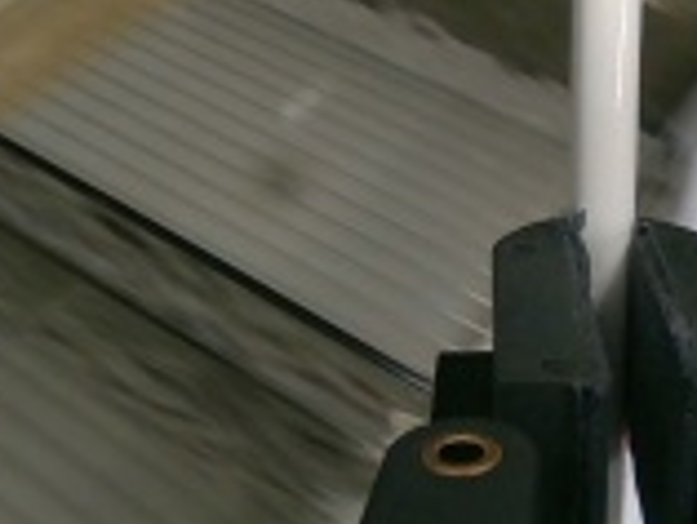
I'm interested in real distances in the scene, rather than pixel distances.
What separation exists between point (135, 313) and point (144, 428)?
0.177 feet

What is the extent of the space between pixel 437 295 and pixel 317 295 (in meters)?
0.039

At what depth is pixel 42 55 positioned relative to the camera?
0.397 meters

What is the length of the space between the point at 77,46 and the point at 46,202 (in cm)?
16.4

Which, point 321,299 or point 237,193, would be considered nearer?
point 321,299

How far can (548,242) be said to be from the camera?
0.098m

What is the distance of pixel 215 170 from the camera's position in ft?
1.174

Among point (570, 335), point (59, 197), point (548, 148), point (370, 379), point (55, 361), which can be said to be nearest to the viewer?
point (570, 335)

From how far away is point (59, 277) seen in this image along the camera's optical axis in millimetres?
267

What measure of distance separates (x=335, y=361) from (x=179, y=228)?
0.447ft

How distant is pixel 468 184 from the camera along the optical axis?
342 mm

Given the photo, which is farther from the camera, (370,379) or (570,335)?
(370,379)

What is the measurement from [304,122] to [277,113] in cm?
1.1

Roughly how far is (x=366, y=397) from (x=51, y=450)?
0.374ft

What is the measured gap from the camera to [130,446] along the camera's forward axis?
0.955 feet

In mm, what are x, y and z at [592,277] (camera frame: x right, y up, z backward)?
(26, -2, -101)

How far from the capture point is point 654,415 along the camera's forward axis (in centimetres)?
8.5

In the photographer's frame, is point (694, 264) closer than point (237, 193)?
Yes

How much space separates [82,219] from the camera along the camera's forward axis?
0.835 feet

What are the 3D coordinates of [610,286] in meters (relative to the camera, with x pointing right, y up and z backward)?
(0.028, -0.003, -0.101)

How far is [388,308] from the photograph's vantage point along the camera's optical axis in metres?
0.314

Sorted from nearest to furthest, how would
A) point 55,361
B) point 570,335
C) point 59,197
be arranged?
point 570,335 < point 59,197 < point 55,361

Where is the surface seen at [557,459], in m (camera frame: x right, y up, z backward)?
(0.017, -0.016, -0.075)
